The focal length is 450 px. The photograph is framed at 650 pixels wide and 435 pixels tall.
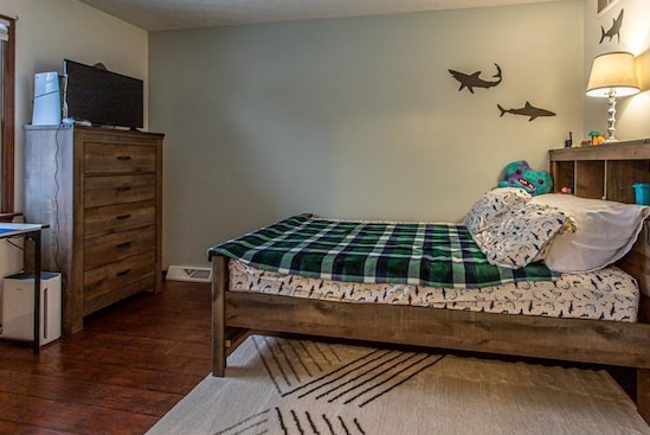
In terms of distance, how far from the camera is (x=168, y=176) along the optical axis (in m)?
4.42

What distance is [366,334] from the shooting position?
228cm

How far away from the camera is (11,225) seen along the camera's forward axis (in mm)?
2738

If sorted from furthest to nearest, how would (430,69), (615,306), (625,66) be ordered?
(430,69) → (625,66) → (615,306)

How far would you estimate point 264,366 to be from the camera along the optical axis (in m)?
2.52

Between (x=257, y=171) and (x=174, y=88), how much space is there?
1.14m

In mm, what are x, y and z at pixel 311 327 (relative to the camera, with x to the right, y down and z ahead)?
(-66, 564, 2344)

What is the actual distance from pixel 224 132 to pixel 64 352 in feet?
7.43

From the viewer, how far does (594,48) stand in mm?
3250

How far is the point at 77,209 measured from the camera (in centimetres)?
307

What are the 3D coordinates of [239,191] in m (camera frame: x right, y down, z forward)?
(-0.79, -0.24, 4.25)

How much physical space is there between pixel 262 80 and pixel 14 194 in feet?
6.98

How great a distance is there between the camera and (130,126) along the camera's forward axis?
3686 mm

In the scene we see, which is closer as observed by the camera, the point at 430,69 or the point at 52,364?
the point at 52,364

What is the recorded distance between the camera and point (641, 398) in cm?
198

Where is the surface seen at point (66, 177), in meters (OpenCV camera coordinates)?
(-1.70, -0.27, 3.05)

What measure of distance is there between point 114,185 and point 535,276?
2920 mm

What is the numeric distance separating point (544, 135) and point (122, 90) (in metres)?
3.35

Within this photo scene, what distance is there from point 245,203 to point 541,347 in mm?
2878

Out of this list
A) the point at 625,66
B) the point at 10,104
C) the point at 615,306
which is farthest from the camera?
the point at 10,104

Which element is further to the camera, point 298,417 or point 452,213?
point 452,213

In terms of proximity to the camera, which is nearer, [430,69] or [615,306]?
[615,306]

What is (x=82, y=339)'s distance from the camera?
295cm
